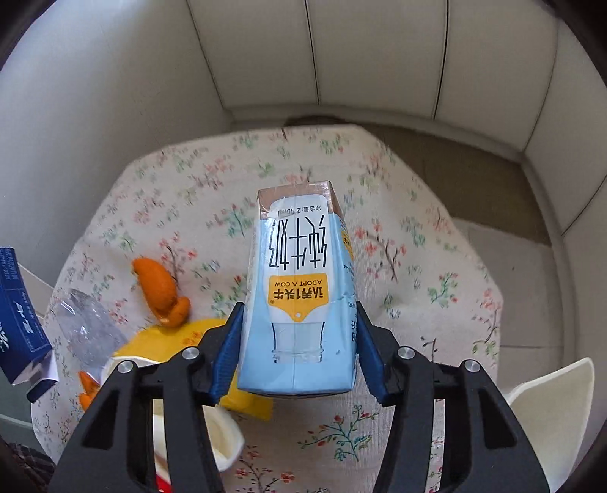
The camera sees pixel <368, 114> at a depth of 69.3 centimetres.
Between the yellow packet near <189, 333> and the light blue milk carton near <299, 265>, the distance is 12.6 centimetres.
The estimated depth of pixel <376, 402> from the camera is 13.3 centimetres.
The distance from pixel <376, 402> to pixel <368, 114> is 83.1 centimetres.
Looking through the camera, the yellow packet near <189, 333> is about 17.1 centimetres away.
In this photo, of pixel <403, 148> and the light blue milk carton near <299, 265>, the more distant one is pixel <403, 148>.
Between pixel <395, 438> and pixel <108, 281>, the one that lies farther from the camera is pixel <108, 281>.
